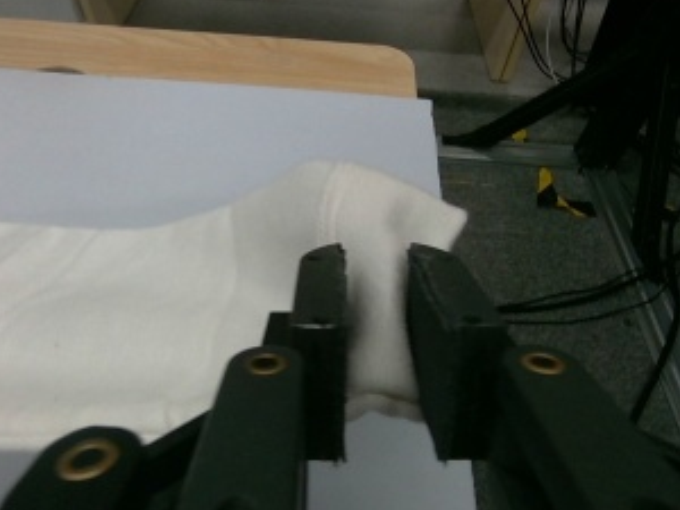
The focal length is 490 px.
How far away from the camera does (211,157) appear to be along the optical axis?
26.4 cm

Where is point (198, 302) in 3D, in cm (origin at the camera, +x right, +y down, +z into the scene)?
(-5.8, 2.0, 20.2)

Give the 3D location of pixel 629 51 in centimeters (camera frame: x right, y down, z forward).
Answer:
(53.0, -37.4, 90.4)

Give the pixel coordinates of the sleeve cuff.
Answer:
(377, 282)

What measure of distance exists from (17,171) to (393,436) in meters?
0.226

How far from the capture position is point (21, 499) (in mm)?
51

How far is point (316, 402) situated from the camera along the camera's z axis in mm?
77

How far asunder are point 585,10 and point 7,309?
5.081 ft

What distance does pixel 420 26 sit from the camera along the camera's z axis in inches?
61.37

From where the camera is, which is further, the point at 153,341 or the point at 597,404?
the point at 153,341

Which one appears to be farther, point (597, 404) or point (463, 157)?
point (463, 157)

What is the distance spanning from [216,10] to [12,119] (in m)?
1.453

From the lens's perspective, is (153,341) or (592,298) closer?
(153,341)

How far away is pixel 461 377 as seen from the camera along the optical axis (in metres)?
0.076

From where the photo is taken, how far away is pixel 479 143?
119.5cm

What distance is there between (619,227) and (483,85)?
0.568 metres

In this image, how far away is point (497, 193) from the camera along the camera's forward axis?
114.7cm

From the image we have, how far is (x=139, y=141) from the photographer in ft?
0.882
